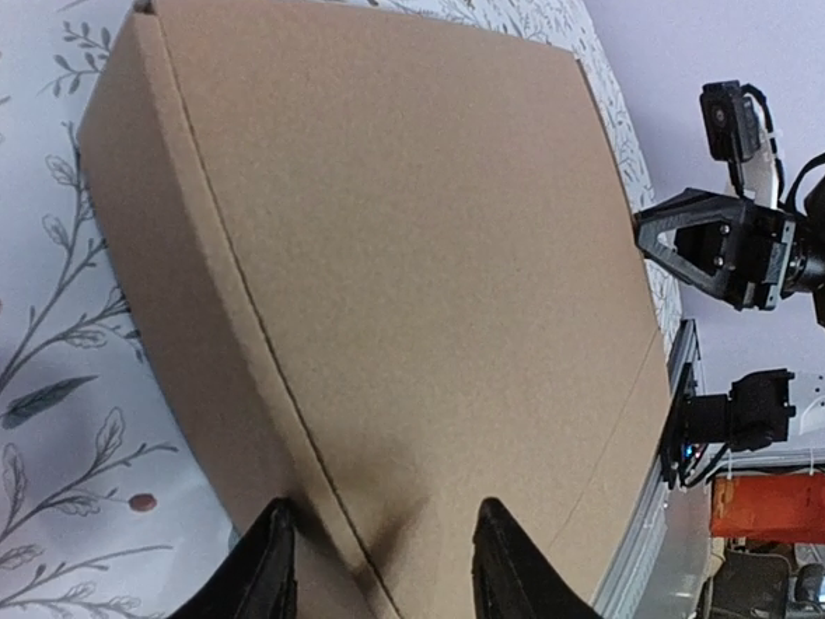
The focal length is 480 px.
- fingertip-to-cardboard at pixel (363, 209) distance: 0.069m.
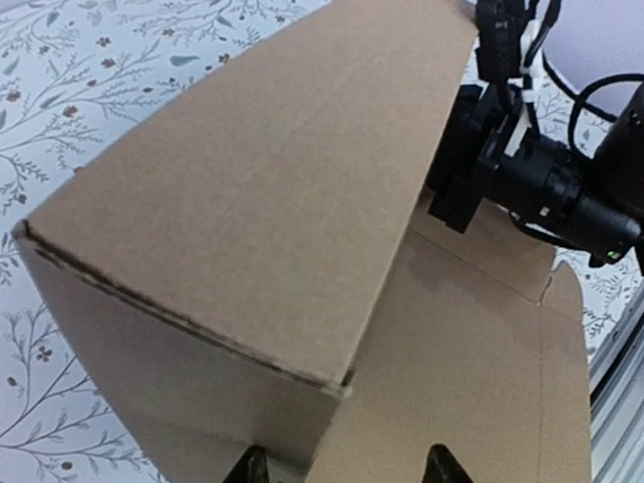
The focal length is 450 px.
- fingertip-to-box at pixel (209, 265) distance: 0.057m.
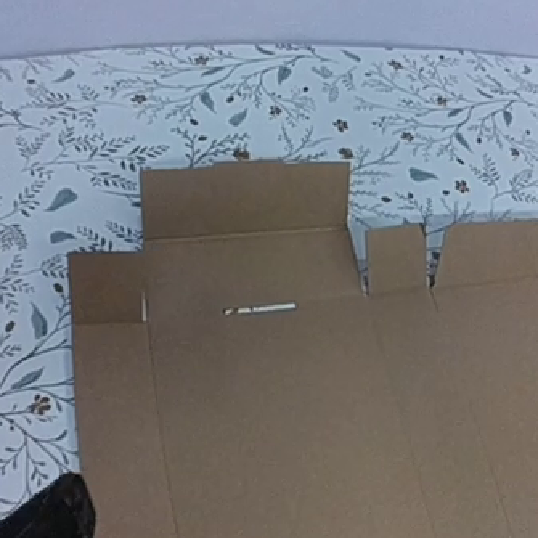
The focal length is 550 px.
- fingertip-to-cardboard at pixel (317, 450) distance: 0.304m.
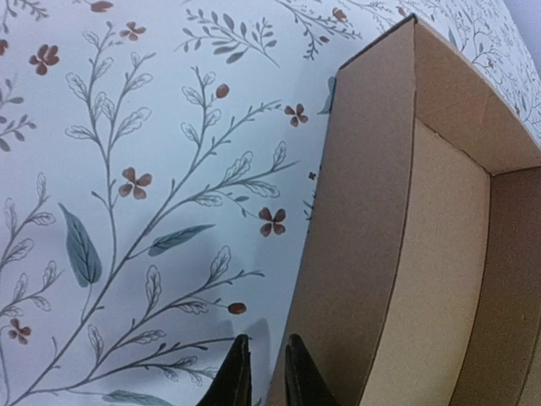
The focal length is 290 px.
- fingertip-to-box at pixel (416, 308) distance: 0.111m.
